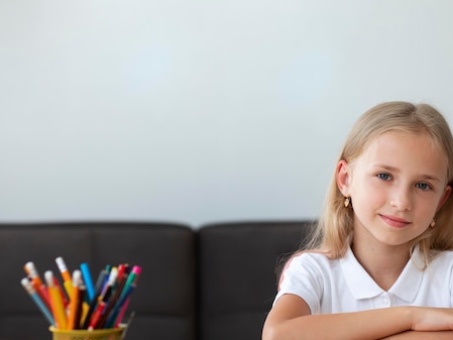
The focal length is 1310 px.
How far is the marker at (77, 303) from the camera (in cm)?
159.2
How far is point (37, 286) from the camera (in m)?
1.605
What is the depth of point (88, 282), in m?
1.628
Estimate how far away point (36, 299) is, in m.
1.609
